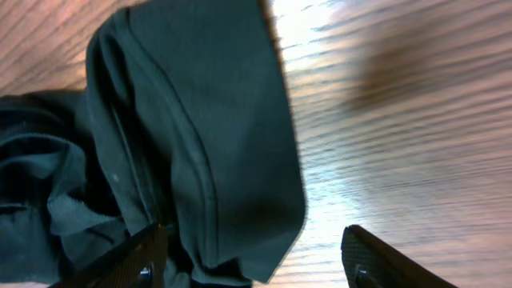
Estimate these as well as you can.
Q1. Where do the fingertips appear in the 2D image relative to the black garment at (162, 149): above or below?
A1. The fingertips appear below the black garment at (162, 149) in the 2D image.

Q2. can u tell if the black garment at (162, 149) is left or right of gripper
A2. Aligning the TCP with the black garment at (162, 149) requires a shift to the left.

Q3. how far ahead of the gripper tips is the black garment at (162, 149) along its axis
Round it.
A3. Along the tool axis, the black garment at (162, 149) sits beyond the tool tip by 0.06 m.

